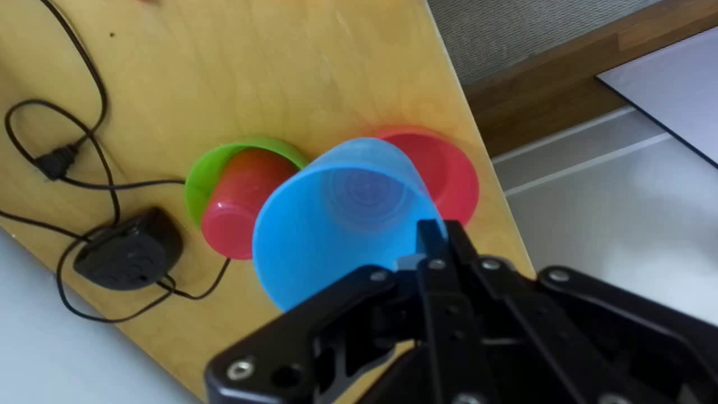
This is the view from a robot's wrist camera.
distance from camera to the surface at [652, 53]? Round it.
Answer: I'd say 104 centimeters.
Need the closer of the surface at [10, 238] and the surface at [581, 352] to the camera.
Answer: It's the surface at [581, 352].
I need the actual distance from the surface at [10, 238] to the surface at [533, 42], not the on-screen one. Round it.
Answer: Somewhere around 110 centimeters.
